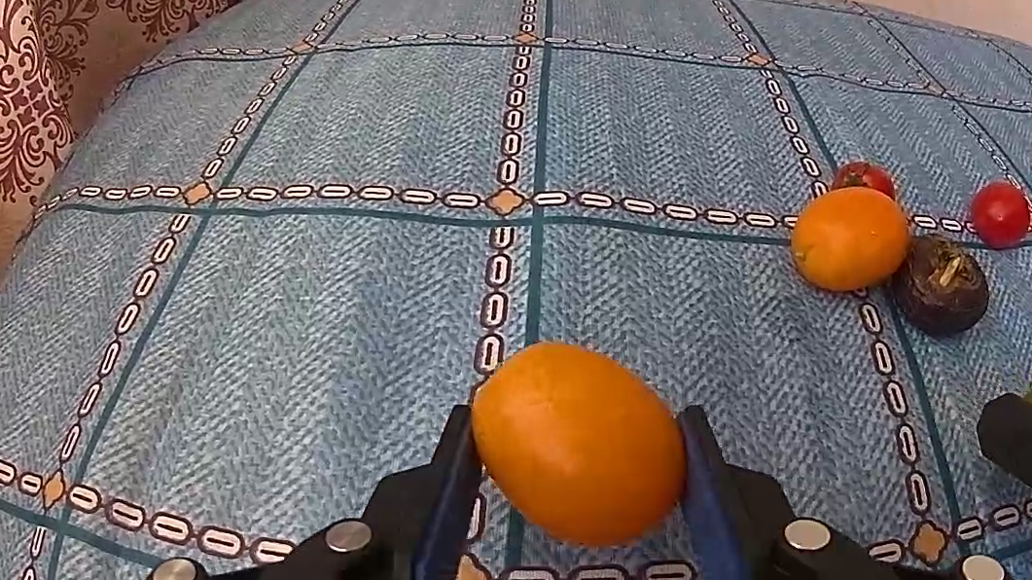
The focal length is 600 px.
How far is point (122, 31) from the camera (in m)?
0.353
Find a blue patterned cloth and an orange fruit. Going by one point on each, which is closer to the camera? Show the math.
Blue patterned cloth: at (361, 187), depth ≈ 21.2 cm
Orange fruit: at (571, 433), depth ≈ 10.2 cm
Comparison: 10.2 < 21.2
Answer: orange fruit
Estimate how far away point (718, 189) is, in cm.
22.9
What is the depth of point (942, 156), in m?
0.257
